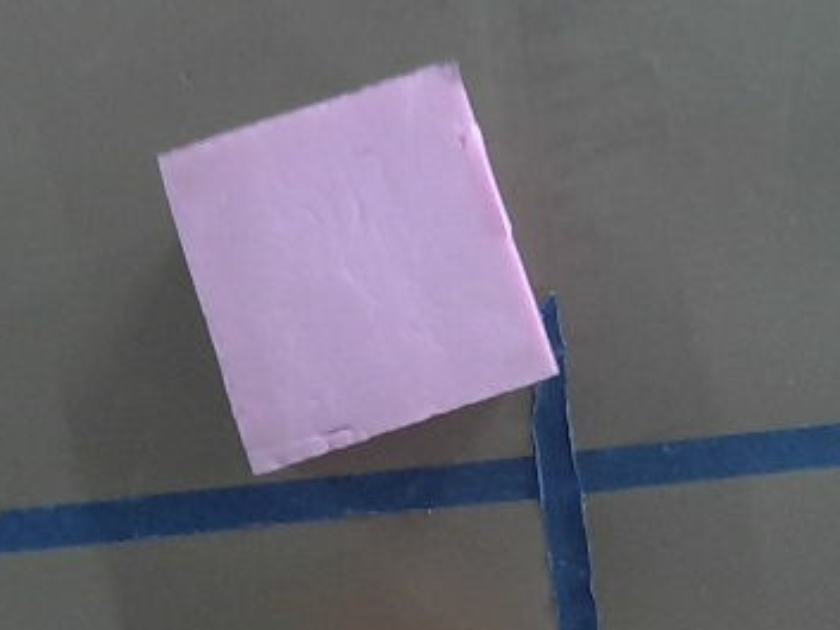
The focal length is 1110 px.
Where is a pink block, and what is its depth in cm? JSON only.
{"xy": [343, 229], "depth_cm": 20.5}
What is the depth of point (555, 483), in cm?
25.6
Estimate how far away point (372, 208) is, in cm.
20.6
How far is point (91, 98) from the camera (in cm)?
27.0
